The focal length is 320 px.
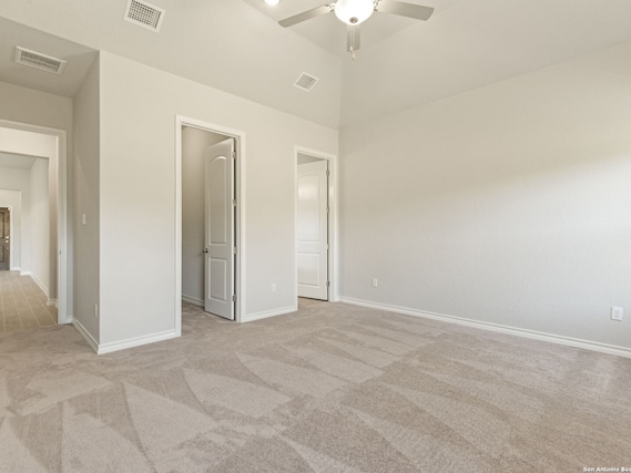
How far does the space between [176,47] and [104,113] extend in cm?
94

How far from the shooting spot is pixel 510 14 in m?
2.95

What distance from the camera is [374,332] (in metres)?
3.60

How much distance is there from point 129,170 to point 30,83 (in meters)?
1.65

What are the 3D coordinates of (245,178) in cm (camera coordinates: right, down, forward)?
(-88, -73, 413)

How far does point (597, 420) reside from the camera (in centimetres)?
189

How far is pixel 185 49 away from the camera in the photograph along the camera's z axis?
3.25m

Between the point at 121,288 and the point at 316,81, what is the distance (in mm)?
3308

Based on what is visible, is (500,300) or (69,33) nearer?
(69,33)

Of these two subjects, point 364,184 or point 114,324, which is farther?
point 364,184

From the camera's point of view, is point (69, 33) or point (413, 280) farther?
point (413, 280)

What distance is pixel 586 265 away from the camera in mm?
3060

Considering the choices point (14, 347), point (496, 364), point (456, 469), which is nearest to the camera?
point (456, 469)

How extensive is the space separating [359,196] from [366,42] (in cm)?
206

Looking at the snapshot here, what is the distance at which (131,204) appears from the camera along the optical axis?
3.21 m

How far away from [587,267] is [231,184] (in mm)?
3982

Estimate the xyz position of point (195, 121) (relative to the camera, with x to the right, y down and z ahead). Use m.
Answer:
(-1.33, -1.28, 3.64)

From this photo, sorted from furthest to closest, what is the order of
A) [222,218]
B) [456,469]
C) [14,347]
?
1. [222,218]
2. [14,347]
3. [456,469]

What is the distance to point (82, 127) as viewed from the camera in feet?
11.9

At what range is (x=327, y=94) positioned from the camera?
4506 millimetres

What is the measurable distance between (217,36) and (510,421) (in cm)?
398

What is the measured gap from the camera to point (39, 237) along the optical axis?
24.5 feet

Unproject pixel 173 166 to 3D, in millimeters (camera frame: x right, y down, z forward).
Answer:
(-1500, -738, 3475)
